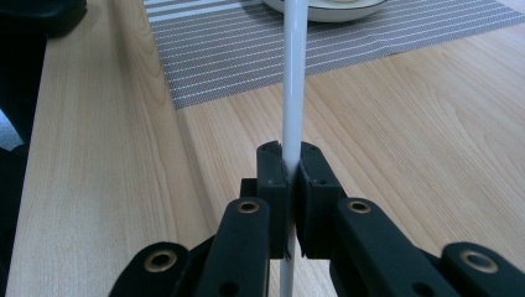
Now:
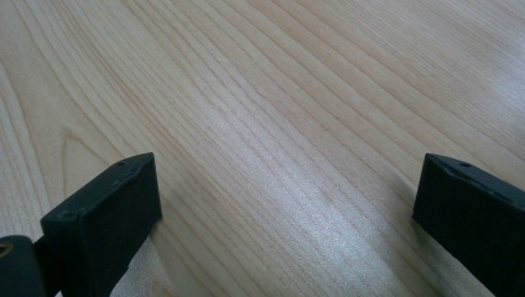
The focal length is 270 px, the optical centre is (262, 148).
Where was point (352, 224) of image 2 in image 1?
out of view
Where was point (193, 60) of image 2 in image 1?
hidden
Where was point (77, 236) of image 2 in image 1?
on the gripper
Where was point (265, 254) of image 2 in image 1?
out of view
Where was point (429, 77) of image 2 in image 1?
out of view
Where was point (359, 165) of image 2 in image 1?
out of view
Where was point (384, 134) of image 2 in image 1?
out of view
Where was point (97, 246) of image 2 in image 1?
on the gripper
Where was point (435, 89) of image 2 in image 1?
out of view
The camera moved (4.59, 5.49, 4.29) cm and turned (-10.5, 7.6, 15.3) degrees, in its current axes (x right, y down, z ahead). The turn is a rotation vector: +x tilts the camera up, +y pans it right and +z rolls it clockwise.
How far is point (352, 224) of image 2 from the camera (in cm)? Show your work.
In image 1: out of view, so can't triangulate
Depth ≈ 9.5 cm
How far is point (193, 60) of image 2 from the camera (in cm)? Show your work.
In image 1: hidden, so can't triangulate
Depth ≈ 13.0 cm
